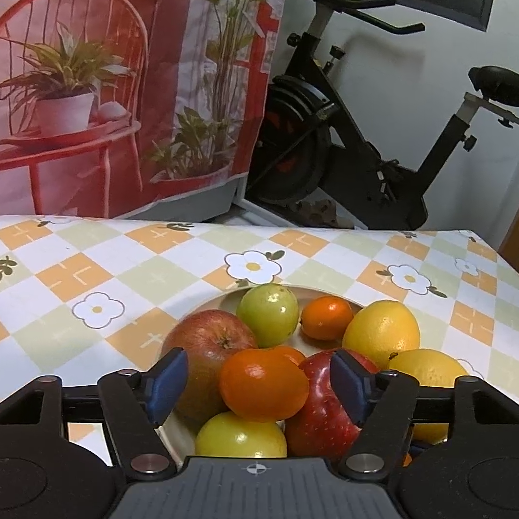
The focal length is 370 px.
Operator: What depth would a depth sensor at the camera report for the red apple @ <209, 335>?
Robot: 198 mm
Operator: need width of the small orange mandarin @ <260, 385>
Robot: 42 mm
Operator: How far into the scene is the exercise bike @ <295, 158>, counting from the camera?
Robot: 1289 mm
